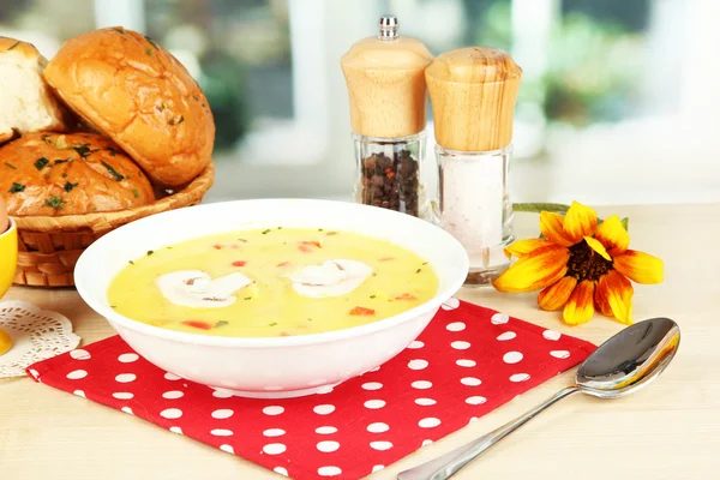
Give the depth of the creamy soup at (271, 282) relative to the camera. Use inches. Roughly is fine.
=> About 29in from the camera.
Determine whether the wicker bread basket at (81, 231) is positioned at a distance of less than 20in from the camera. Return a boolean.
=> false
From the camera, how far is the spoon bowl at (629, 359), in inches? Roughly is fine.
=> Its depth is about 28in.
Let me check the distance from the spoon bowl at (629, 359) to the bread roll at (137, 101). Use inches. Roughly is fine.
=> About 12in.
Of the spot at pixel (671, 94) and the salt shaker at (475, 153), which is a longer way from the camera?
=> Probably the spot at pixel (671, 94).
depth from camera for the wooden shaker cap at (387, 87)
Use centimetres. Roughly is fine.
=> About 82cm from the camera.
